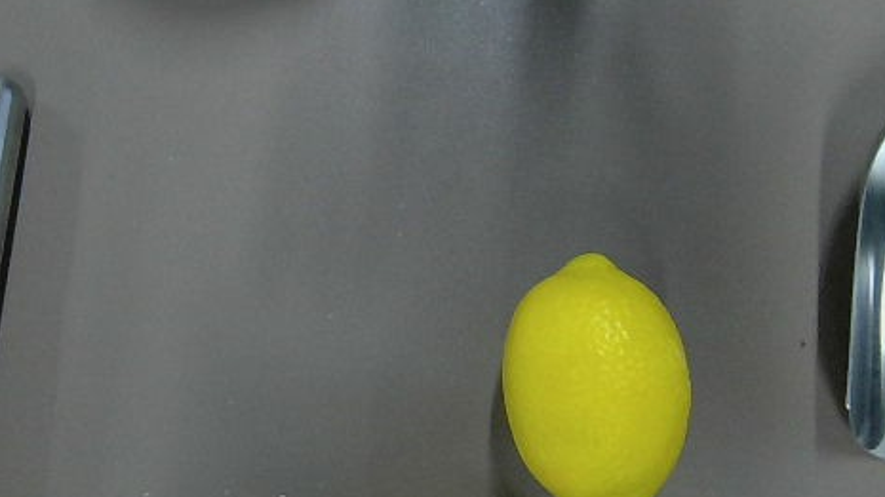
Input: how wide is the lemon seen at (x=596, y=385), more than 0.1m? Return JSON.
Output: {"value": false}
